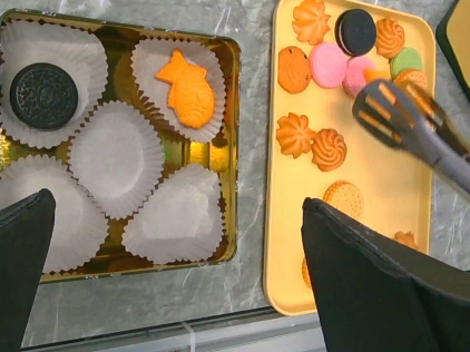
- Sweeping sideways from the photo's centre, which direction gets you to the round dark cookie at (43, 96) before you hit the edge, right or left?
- left
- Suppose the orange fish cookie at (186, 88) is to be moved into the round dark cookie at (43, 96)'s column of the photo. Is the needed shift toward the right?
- no
